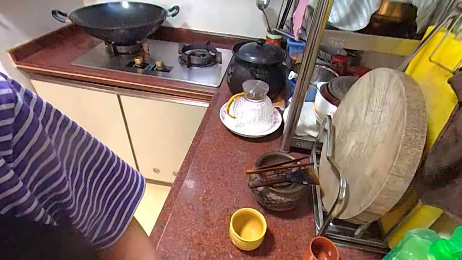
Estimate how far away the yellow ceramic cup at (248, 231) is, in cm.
57.4
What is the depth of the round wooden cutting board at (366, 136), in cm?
53.8
